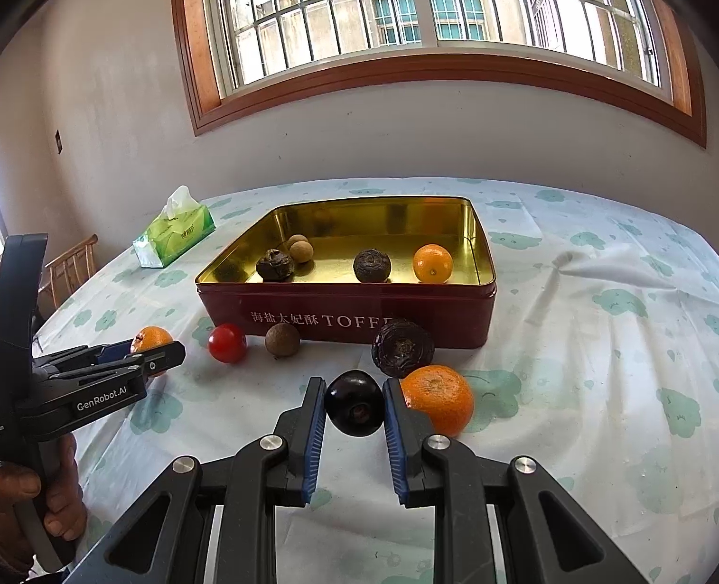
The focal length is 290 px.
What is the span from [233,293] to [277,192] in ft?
1.551

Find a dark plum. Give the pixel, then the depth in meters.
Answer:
(353,410), 0.106 meters

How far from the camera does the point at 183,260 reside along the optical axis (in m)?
0.403

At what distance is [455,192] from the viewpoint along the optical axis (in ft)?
1.527

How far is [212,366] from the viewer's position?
0.679 feet

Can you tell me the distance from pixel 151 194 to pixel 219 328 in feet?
4.258

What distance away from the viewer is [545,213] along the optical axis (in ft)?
1.214

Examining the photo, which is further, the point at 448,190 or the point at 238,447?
the point at 448,190

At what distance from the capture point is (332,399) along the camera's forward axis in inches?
4.27

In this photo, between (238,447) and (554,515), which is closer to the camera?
(554,515)

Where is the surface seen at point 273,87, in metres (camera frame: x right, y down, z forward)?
(-0.227, -0.562, 0.626)

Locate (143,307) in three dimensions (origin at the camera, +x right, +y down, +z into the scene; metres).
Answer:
(-0.282, 0.015, 0.306)

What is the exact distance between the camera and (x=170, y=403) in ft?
0.584

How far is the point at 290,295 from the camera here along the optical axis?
19.6 centimetres

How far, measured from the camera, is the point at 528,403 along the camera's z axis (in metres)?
0.145

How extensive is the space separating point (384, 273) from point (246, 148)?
76.7cm

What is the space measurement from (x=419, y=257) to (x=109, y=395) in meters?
0.241

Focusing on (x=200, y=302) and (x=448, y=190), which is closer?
(x=200, y=302)
